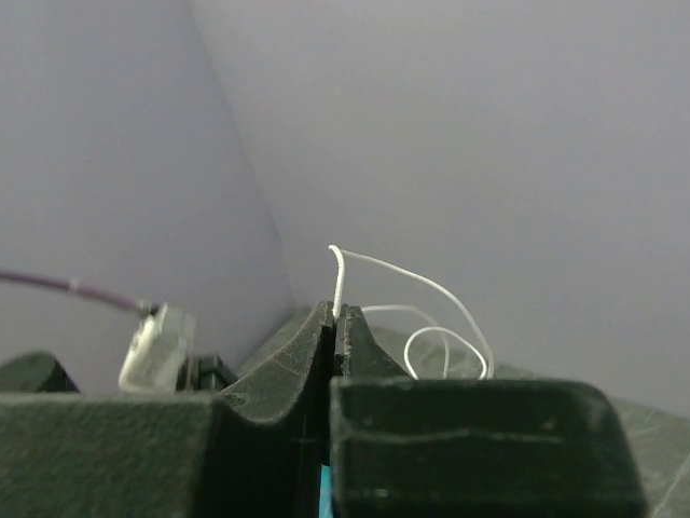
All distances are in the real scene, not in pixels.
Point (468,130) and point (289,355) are 22.8 in apart.
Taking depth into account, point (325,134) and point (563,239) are 16.0 in apart.
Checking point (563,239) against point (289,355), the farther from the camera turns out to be point (563,239).
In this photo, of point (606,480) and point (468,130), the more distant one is point (468,130).
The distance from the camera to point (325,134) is 30.8 in.
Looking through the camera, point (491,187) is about 25.4 in away.
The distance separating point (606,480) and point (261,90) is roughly 33.7 in.
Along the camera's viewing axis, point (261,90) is 32.0 in out.
